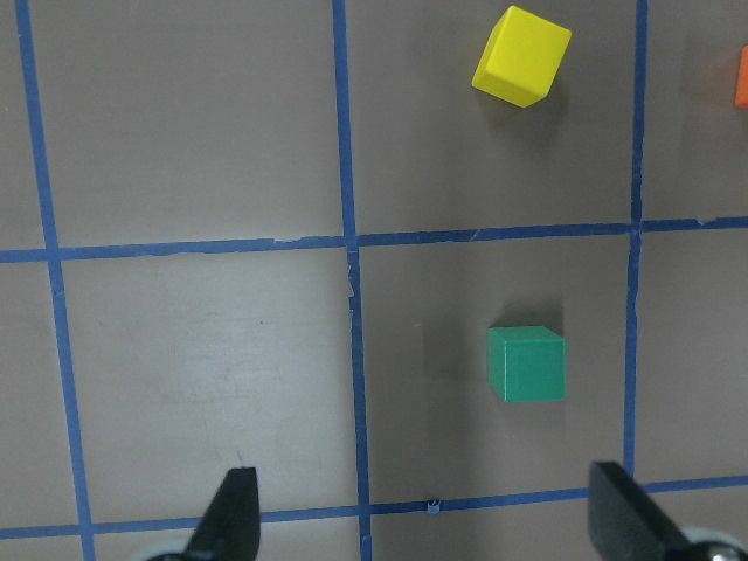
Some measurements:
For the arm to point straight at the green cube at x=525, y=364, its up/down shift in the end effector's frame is 3.4 cm down.
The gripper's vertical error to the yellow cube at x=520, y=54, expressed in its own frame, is 19.3 cm up.
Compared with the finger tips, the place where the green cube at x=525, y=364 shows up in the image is higher.
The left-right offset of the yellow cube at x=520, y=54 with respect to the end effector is 8.8 cm right.
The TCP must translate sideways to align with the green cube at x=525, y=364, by 9.9 cm right.
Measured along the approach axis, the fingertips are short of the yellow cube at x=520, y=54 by 24.9 cm.
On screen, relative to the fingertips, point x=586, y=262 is higher.
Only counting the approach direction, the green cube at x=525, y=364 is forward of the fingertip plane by 25.4 cm.
